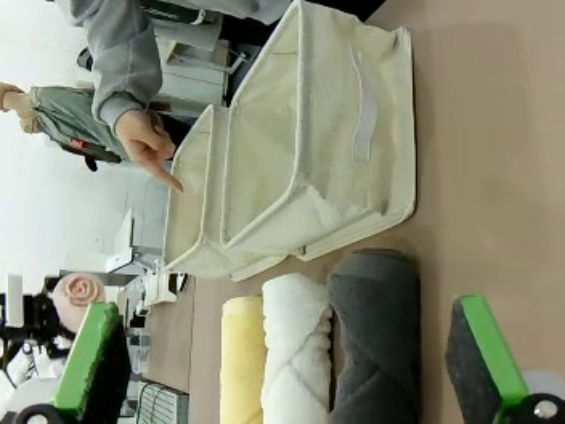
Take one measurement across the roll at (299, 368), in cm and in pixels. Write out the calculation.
Actual span ~ 7.5 cm
Opposite edges: (266, 368), (331, 369)
Apparent span = sqrt((331 - 266)**2 + (369 - 368)**2) = 65 px
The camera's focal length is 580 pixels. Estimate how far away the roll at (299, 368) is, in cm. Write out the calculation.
Depth = focal length * actual span / apparent span = 580 * 7.5 / 65 = 66.9 cm
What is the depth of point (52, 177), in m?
5.618
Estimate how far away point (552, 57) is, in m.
0.421
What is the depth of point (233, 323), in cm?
82.5
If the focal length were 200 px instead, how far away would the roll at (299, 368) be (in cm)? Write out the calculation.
Depth = focal length * actual span / apparent span = 200 * 7.5 / 65 = 23.1 cm
